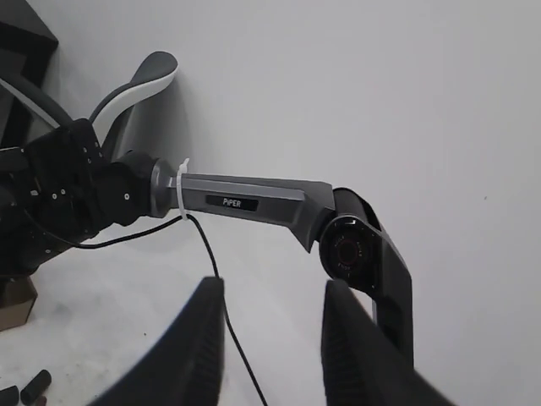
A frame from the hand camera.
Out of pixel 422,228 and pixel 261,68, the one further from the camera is pixel 261,68.
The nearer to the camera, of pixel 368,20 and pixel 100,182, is pixel 100,182.
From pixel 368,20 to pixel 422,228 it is 0.330 metres.
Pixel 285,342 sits 0.695 metres from the camera.
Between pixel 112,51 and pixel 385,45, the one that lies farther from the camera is pixel 112,51.
